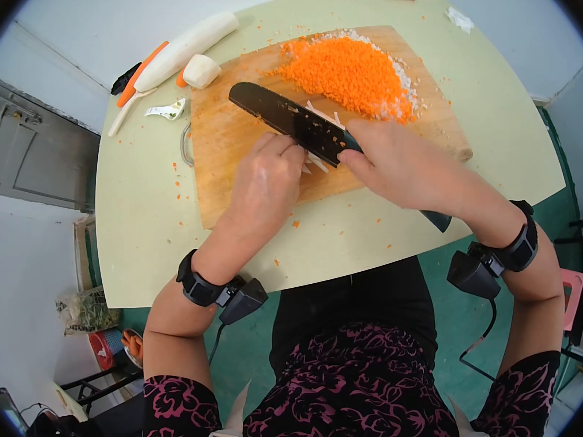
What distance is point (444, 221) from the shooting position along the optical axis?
176 mm

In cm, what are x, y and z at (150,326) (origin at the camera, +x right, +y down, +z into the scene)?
(-18.4, 14.1, 22.6)

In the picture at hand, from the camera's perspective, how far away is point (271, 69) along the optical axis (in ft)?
0.937

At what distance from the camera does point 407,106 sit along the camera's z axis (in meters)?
0.238

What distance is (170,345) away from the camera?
20.3 centimetres

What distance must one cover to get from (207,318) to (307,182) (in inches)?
8.00

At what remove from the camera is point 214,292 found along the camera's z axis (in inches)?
8.74

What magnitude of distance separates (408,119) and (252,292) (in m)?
0.285

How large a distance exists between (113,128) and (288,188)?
0.452 m

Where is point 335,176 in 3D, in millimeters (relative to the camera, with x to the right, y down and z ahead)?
(51, -48, 252)

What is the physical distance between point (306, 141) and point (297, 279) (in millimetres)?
162

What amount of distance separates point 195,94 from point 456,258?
0.418 m

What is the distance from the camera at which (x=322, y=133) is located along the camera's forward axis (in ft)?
0.670

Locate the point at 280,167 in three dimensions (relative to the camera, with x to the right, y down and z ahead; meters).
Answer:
(-0.009, -0.042, 0.182)

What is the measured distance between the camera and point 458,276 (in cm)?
14.8

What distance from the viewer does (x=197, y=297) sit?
21.8cm

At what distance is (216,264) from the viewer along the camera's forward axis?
8.31 inches
